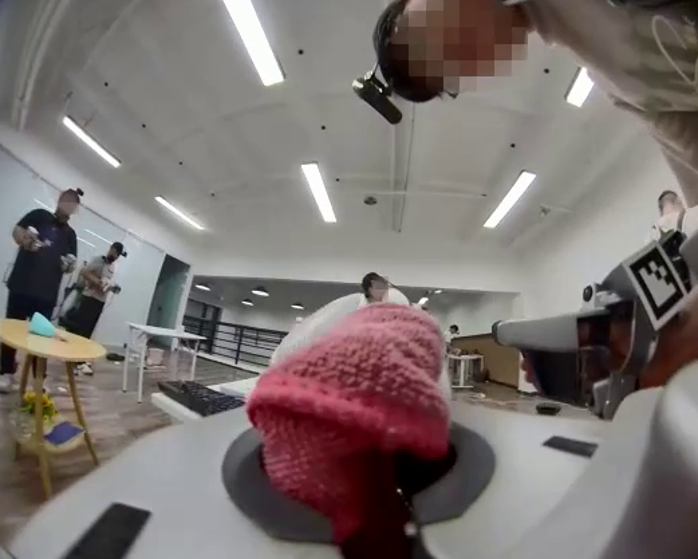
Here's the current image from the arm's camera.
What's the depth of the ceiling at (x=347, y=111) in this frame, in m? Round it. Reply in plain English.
Estimated at 2.1 m.
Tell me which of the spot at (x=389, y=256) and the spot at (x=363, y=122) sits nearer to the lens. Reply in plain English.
the spot at (x=363, y=122)
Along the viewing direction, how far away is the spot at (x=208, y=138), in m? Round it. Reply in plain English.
Maybe 2.5 m.
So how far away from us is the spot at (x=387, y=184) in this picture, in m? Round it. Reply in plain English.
3.2 m or so.
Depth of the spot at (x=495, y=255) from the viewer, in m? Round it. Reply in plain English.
3.7 m, roughly.
